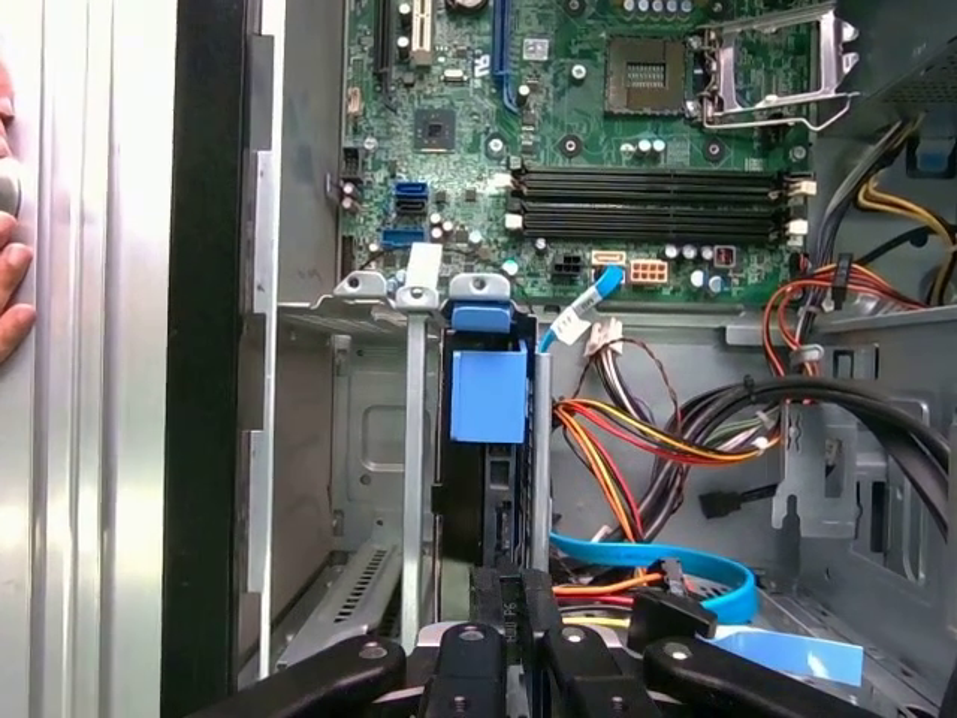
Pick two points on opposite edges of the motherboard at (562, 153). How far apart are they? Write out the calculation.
True size ≈ 24.0 cm
Endpoints: (344, 153), (808, 153)
Apparent size = 808 − 344 = 464 px
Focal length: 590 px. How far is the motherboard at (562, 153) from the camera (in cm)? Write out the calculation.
Depth = focal length × true size ÷ apparent size = 590 × 24.0 ÷ 464 = 30.5 cm
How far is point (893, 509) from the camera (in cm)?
30.0
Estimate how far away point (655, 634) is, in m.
0.120
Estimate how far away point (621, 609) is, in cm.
16.7
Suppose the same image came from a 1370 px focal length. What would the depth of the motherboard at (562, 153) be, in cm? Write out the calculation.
Depth = focal length × true size ÷ apparent size = 1370 × 24.0 ÷ 464 = 70.9 cm
